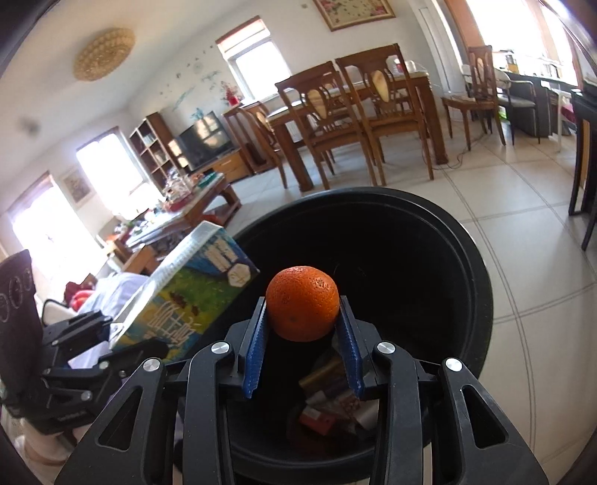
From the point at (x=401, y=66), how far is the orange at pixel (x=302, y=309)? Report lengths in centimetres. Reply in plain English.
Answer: They're about 161.5 cm apart.
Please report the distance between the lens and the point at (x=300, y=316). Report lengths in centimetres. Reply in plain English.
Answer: About 10.5 cm from the camera.
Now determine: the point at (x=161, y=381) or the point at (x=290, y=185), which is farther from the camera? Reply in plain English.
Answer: That's the point at (x=290, y=185).
